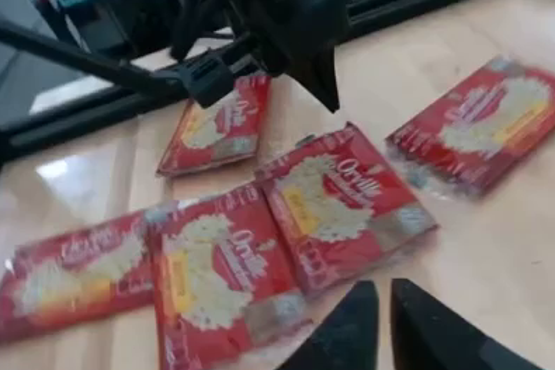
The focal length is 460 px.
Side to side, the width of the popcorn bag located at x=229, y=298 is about 9.9 centimeters.
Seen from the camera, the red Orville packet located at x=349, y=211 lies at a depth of 34.9 centimeters.
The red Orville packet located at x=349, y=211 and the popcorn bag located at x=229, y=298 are 10.9 centimeters apart.
